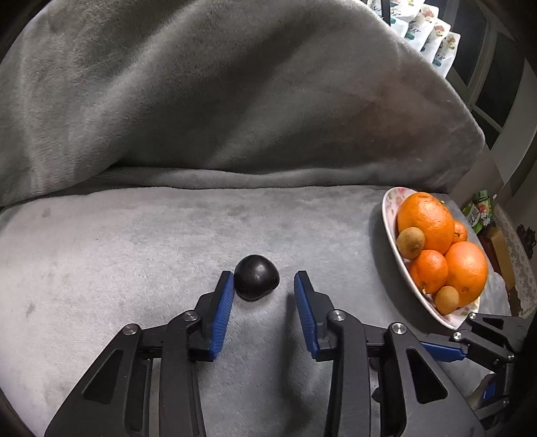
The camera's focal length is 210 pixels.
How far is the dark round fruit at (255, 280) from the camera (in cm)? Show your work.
Physical span ≈ 2.5 cm
Opposite edges: (243, 258), (264, 295)
Span in pixels = √((264 - 243)² + (295 - 258)²) = 43 px
Distance from the camera = focal length × physical span / span in pixels = 210 × 2.5 / 43 = 12.2 cm
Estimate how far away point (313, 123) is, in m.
0.162
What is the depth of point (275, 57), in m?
0.114
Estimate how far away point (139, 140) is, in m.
0.131
